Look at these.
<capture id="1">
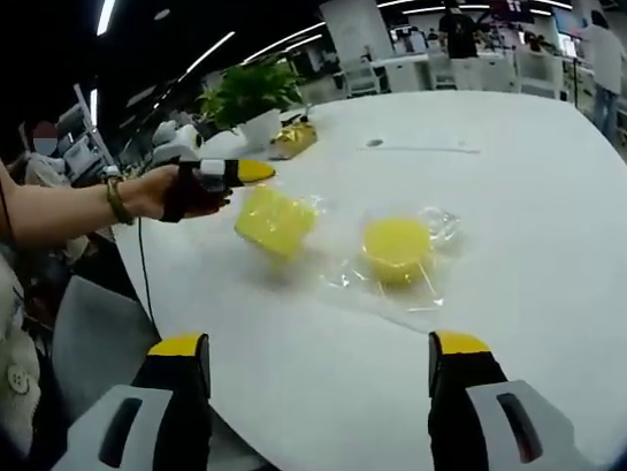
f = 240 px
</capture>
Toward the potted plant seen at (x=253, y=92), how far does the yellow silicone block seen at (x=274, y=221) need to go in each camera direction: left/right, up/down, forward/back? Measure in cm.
Left by 15.3 centimetres, up by 44.0 centimetres, forward by 37.6 centimetres.
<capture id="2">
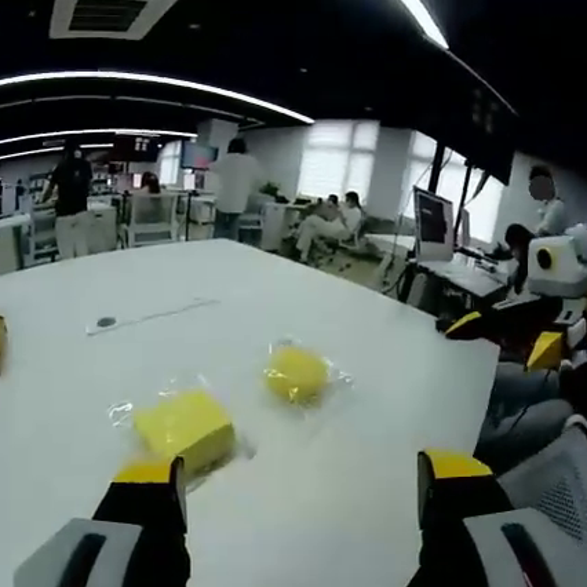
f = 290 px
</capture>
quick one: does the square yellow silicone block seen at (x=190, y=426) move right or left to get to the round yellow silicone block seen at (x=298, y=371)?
Right.
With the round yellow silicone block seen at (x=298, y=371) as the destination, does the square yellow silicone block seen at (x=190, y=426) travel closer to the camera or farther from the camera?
Farther.
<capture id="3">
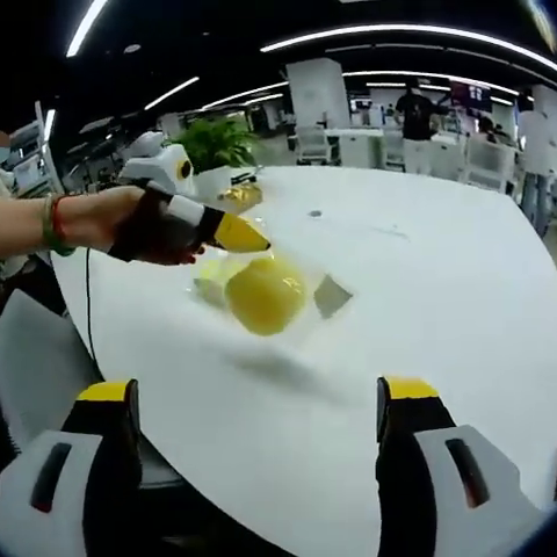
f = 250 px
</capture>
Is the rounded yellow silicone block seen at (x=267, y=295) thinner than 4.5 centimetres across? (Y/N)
N.
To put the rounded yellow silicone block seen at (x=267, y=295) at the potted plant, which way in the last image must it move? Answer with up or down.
Up.
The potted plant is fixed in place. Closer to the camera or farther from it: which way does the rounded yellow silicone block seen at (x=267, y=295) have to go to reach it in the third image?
Farther.
